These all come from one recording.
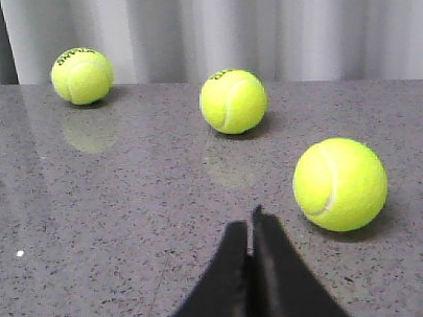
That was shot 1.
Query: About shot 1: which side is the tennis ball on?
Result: right
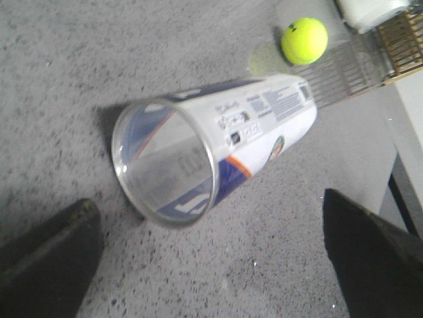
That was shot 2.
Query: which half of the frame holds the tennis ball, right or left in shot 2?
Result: right
